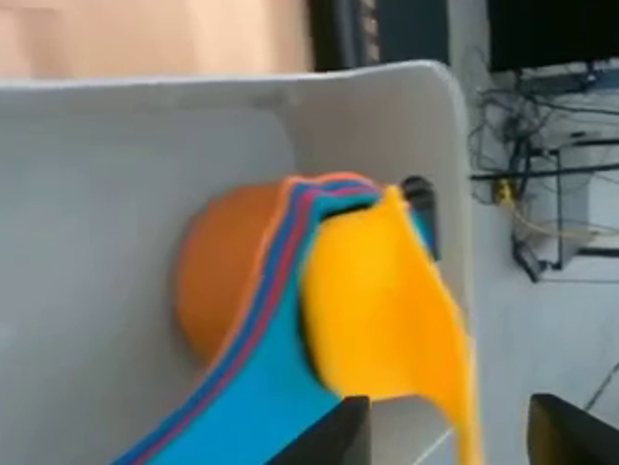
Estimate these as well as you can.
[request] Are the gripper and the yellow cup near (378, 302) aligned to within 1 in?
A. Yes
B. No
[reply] A. Yes
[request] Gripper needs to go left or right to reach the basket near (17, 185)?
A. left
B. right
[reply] A. left
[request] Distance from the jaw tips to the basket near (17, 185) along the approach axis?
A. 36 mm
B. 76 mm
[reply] B. 76 mm
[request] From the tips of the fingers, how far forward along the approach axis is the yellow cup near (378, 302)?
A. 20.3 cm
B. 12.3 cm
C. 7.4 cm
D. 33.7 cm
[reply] C. 7.4 cm
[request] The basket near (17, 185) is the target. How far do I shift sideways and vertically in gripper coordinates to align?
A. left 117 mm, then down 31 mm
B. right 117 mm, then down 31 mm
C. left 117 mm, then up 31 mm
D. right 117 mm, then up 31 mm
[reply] C. left 117 mm, then up 31 mm
